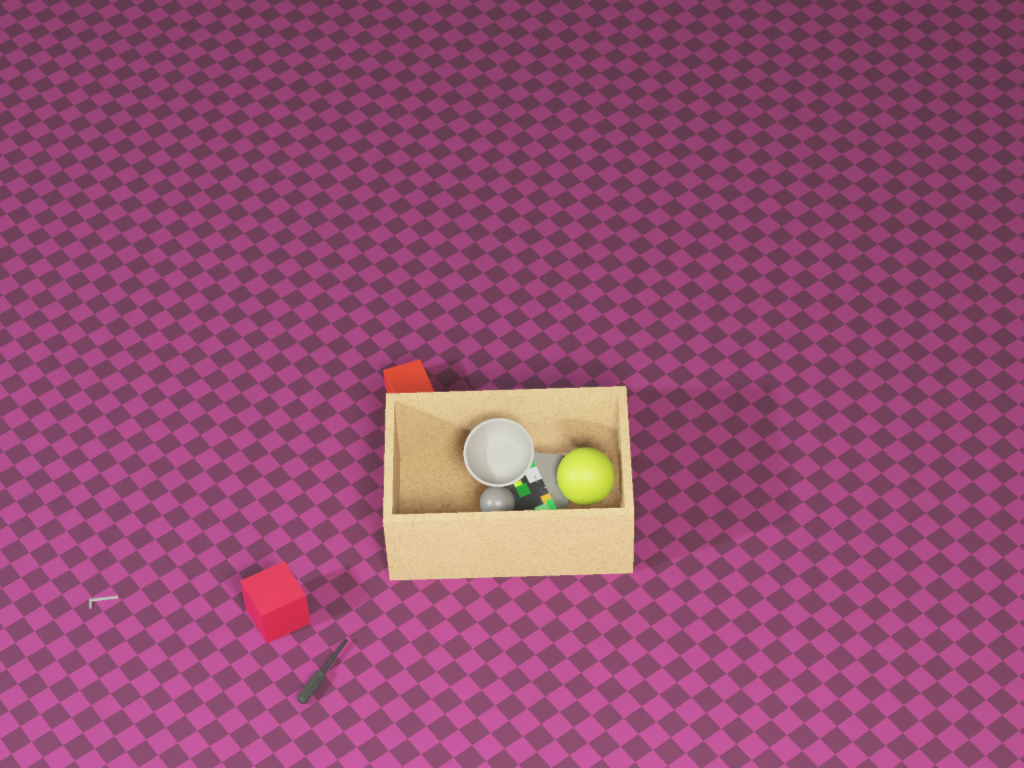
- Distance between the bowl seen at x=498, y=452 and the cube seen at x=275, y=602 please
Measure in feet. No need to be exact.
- 1 ft
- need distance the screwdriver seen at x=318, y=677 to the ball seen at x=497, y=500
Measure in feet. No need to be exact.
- 1 ft
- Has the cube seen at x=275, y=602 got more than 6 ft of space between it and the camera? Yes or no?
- yes
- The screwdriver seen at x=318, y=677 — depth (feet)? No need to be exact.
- 9 ft
